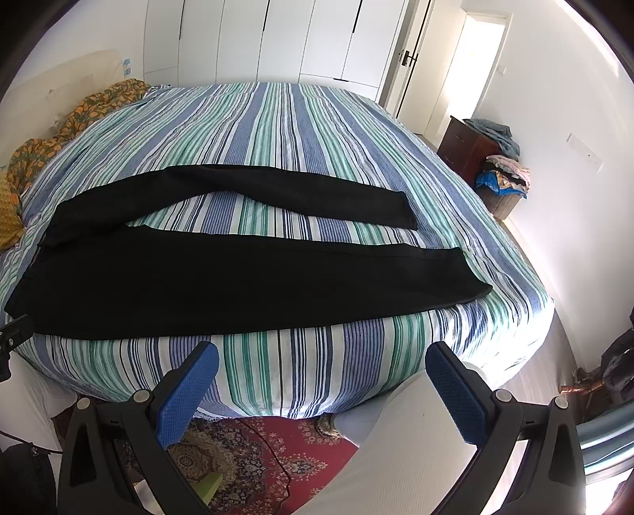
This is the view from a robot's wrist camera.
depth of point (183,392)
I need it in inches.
2.9 in

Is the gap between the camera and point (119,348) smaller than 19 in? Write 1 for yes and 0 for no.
1

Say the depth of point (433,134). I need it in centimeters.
254.7 cm

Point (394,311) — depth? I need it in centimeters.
27.1 cm

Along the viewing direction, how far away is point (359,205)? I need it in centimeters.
43.4 cm

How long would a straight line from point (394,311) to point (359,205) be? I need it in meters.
0.235 m

